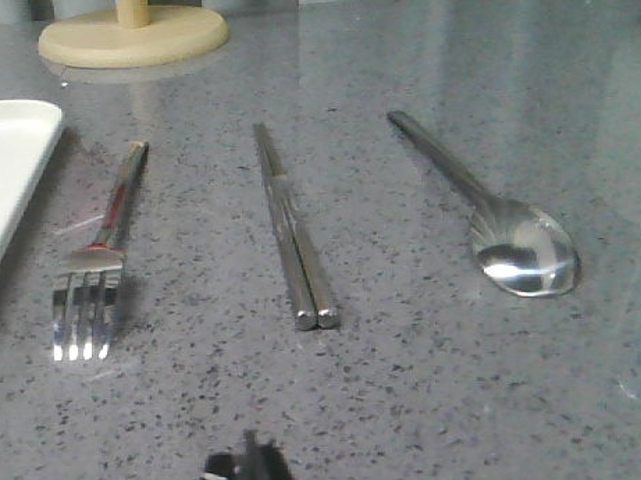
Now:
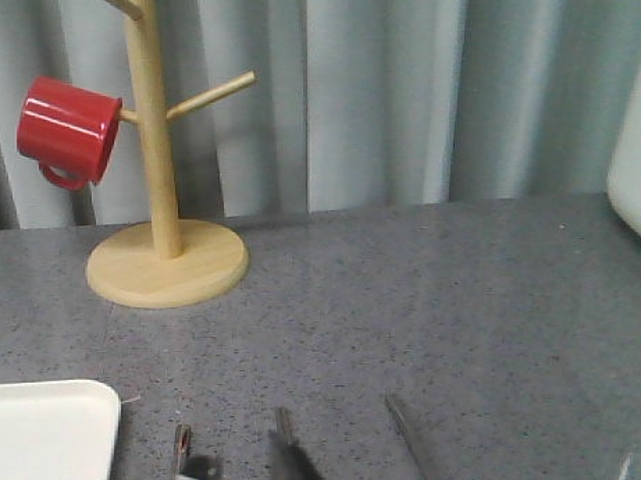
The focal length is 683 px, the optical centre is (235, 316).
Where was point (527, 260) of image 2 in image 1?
[551, 23]
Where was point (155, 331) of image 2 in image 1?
[114, 83]
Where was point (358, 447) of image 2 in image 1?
[353, 149]
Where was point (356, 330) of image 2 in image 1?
[352, 74]
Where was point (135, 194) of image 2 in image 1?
out of view
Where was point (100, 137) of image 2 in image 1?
out of view
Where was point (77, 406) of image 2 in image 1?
[13, 130]
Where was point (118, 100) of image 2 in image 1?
out of view
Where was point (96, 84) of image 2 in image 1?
out of view
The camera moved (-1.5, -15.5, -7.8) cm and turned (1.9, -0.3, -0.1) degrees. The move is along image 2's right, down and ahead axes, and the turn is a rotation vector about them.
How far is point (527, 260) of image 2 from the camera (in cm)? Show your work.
Same point in image 1: (551, 23)
Lens distortion: small
Without the rotation = (551, 23) rotated by (-1.9, 0.3, 0.1) degrees = (552, 49)
Parallax in y = 49 - 260 = -211 px
Pixels from centre = 49 - 316 = -267 px
Depth = (focal length * move down - pixels from centre * move ahead) / parallax = (683 * (-15.5) - (-267) * (-7.8)) / (-211) = (-10586.5 - 2082.6) / (-211) = -12669.1 / (-211) = 60.0 cm
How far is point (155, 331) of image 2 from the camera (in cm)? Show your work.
Same point in image 1: (114, 83)
Lens distortion: small
Without the rotation = (114, 83) rotated by (-1.9, 0.3, 0.1) degrees = (119, 108)
Parallax in y = 108 - 331 = -223 px
Pixels from centre = 108 - 316 = -208 px
Depth = (focal length * move down - pixels from centre * move ahead) / parallax = (683 * (-15.5) - (-208) * (-7.8)) / (-223) = (-10586.5 - 1622.4) / (-223) = -12208.9 / (-223) = 54.7 cm
